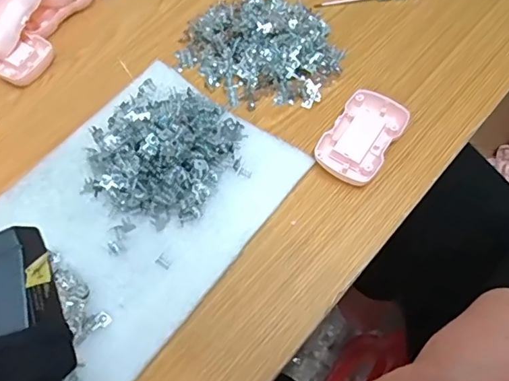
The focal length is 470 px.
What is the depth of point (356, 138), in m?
0.394
